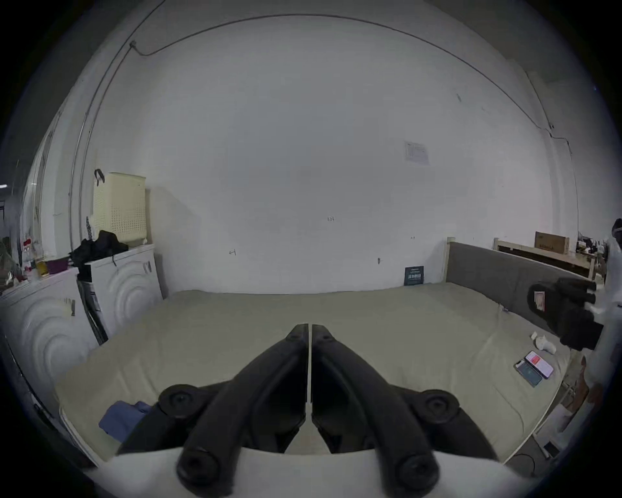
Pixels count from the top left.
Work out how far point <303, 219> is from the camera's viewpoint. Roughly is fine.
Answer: 1141 mm.
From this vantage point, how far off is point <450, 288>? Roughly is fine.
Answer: 1016 mm.
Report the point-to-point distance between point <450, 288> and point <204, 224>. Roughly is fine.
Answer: 1732 mm.
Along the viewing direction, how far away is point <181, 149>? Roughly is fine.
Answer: 994 mm.
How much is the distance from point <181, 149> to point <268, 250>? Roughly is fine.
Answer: 1008 mm.
